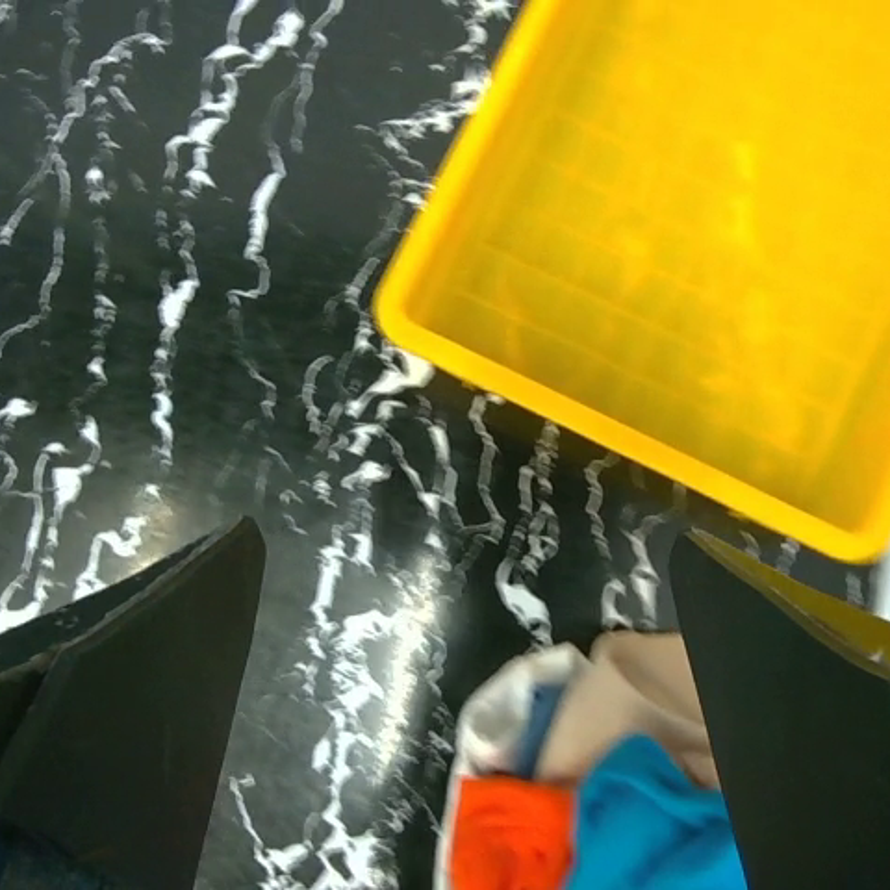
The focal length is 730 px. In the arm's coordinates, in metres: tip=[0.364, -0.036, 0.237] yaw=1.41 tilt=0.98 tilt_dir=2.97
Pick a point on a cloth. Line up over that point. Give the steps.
Cloth: pixel (653, 833)
Where the gripper would land: (462, 541)
Offset right in the image ≈ 0.065 m
Offset up in the image ≈ -0.101 m
Image right, in the arm's axes = (cos(yaw), sin(yaw)) = (cos(1.41), sin(1.41)) = (0.160, 0.987)
Image up, in the arm's axes = (-sin(yaw), cos(yaw)) = (-0.987, 0.160)
Move = offset right × image right + offset up × image up = 0.065 × (0.160, 0.987) + (-0.101) × (-0.987, 0.160) = (0.110, 0.048) m
Goal = tip + move = (0.364, -0.036) + (0.110, 0.048) = (0.474, 0.012) m
Length of the move = √(0.110² + 0.048²) = 0.120 m
Already lined up (within 0.02 m)? 0.120 ≥ 0.02, so no
